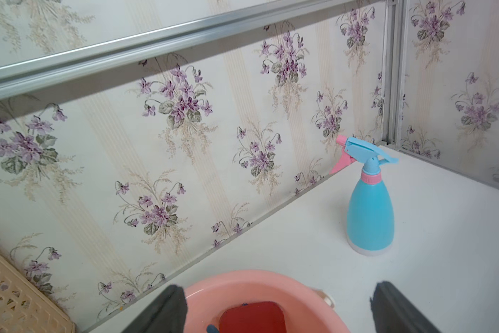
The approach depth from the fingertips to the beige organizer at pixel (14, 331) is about 121 millimetres.
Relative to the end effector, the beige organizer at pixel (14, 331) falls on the left.
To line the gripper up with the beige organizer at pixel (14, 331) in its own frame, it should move 346 millimetres left and 242 millimetres down.
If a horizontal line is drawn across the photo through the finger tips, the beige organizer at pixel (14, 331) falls below it.
